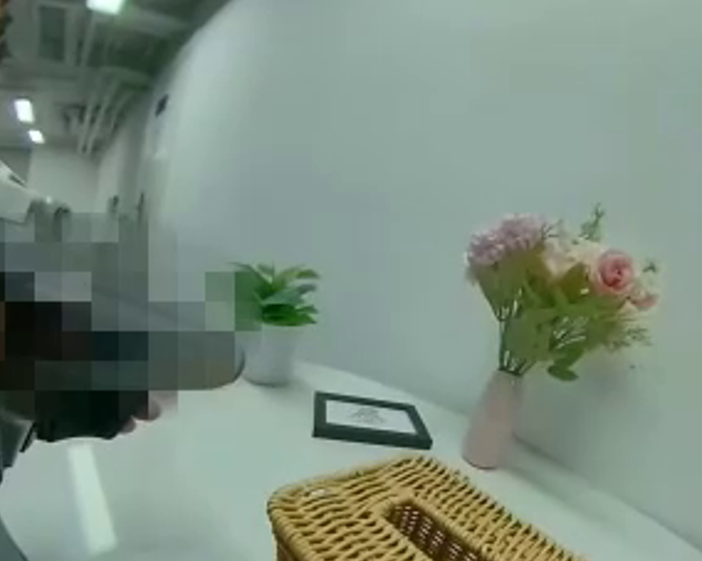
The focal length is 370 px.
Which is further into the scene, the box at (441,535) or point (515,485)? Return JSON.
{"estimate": "point (515,485)"}
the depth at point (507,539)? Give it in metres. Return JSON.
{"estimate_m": 0.159}
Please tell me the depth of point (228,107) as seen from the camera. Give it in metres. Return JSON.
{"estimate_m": 1.638}
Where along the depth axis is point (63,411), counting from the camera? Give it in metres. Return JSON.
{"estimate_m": 0.161}
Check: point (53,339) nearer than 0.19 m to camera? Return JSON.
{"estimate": true}
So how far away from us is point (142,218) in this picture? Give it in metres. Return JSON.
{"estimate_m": 2.931}
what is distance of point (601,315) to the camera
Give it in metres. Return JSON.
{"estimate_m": 0.331}
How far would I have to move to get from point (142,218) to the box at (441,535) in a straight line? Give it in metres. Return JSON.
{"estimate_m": 3.303}
